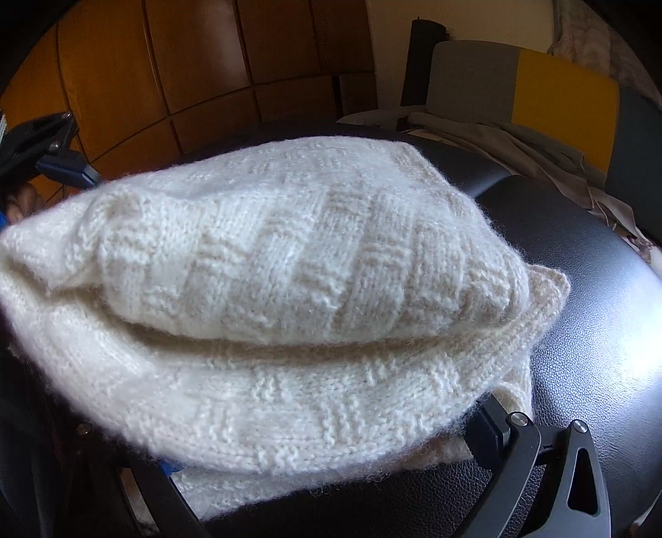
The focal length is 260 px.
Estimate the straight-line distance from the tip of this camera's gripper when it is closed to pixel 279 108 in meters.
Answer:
1.251

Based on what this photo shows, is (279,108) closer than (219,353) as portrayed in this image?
No

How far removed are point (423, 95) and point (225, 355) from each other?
119.3 centimetres

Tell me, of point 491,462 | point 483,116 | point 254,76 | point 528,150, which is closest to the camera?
point 491,462

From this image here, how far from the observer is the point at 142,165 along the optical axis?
0.787m

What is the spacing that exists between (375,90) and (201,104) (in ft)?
3.118

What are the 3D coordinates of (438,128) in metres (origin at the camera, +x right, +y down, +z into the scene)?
(0.345, -0.509, 0.638)

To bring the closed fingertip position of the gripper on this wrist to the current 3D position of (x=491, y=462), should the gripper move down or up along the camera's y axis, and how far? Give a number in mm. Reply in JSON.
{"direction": "down", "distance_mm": 21}

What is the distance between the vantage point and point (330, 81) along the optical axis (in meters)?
0.970

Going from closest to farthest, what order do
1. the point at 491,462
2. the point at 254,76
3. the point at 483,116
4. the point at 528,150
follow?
1. the point at 491,462
2. the point at 528,150
3. the point at 483,116
4. the point at 254,76

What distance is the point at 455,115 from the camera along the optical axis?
27.54 inches

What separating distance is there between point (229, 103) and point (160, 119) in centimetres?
32.1

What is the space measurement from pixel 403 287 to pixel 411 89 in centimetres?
122.2

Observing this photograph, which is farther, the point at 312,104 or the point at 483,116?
the point at 312,104

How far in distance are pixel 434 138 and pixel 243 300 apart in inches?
30.01

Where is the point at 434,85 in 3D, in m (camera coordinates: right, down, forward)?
(0.417, -0.807, 0.706)

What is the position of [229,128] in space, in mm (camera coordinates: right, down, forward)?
(-455, -727, 923)

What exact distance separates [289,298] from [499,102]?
3.222 feet

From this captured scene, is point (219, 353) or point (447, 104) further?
point (447, 104)

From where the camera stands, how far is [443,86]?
0.679 m

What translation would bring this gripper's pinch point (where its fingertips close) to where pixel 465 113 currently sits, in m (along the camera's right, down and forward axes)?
(0.491, -0.673, 0.535)

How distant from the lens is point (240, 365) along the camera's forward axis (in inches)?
3.22

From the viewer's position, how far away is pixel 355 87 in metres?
1.028

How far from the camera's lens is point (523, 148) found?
0.463 m

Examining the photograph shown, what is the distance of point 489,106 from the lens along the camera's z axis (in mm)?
577

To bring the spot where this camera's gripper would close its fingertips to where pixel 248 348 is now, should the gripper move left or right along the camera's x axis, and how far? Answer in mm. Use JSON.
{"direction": "left", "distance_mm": 29}

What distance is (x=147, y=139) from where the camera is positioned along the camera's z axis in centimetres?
73.5
